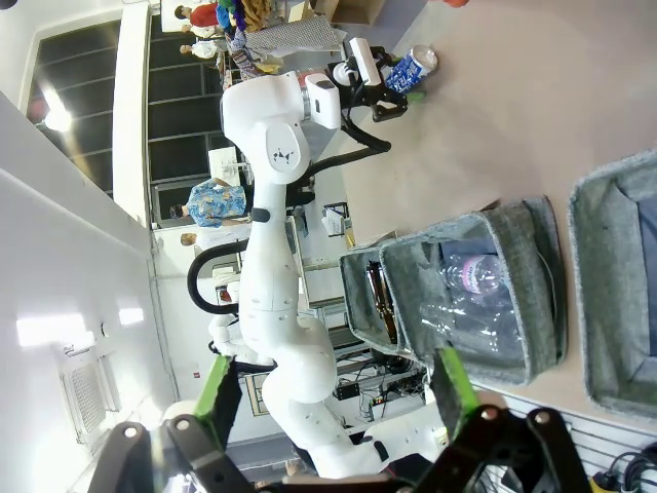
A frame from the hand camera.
depth from camera for the spot at pixel (353, 179)
Measure in cm. ~101 cm
depth from camera for the spot at pixel (132, 381)
Measure in cm. ~376 cm
depth from camera for the spot at pixel (62, 28)
Measure in cm. ~491 cm
